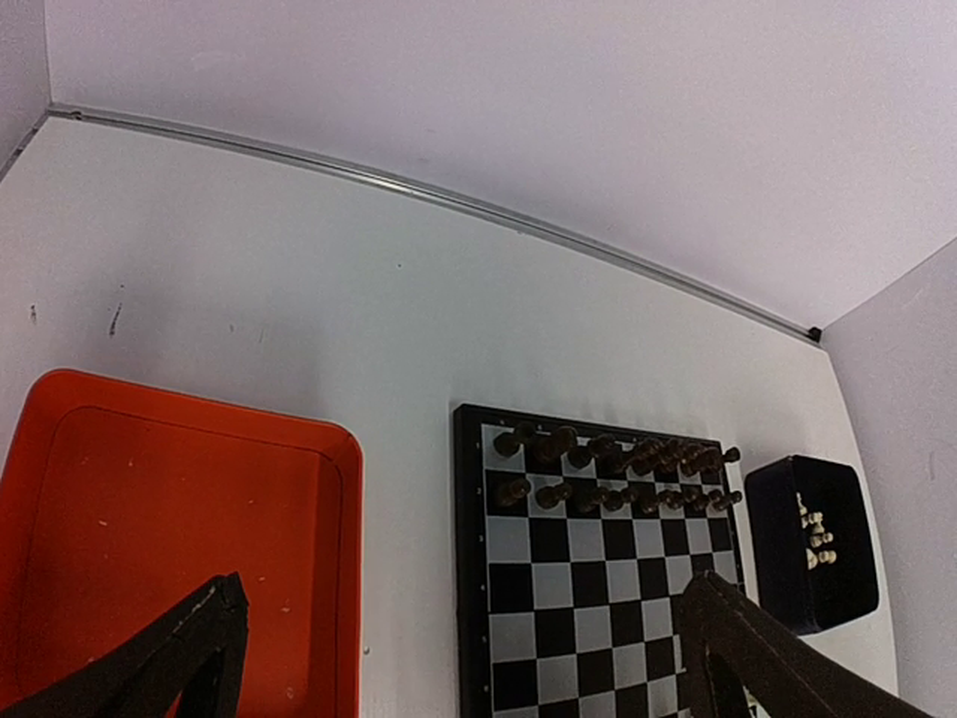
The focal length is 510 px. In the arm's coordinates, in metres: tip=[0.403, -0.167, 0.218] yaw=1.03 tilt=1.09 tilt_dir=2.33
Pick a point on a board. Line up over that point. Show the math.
Board: pixel (570, 594)
Going straight down, the gripper lands at: (297, 620)
Gap right in the image ≈ 0.174 m
Gap up in the image ≈ 0.024 m
Image right, in the arm's axes = (cos(yaw), sin(yaw)) = (cos(1.03), sin(1.03)) = (0.515, 0.857)
Image up, in the arm's axes = (-sin(yaw), cos(yaw)) = (-0.857, 0.515)
Move = gap right · image right + gap up · image up = 0.174 · (0.515, 0.857) + 0.024 · (-0.857, 0.515) = (0.069, 0.161) m
New position = tip + move = (0.403, -0.167) + (0.069, 0.161) = (0.472, -0.006) m
Distance to move = √(0.069² + 0.161²) = 0.175 m
Lined up already (within 0.02 m)? 0.175 ≥ 0.02, so no
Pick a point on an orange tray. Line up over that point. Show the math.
Orange tray: pixel (141, 492)
Going straight down, the gripper lands at: (297, 620)
Gap right in the image ≈ -0.100 m
Gap up in the image ≈ 0.056 m
Image right, in the arm's axes = (cos(yaw), sin(yaw)) = (cos(1.03), sin(1.03)) = (0.515, 0.857)
Image up, in the arm's axes = (-sin(yaw), cos(yaw)) = (-0.857, 0.515)
Move = gap right · image right + gap up · image up = -0.100 · (0.515, 0.857) + 0.056 · (-0.857, 0.515) = (-0.099, -0.057) m
New position = tip + move = (0.403, -0.167) + (-0.099, -0.057) = (0.304, -0.224) m
Distance to move = √((-0.099)² + (-0.057)²) = 0.114 m
Lined up already (within 0.02 m)? 0.114 ≥ 0.02, so no
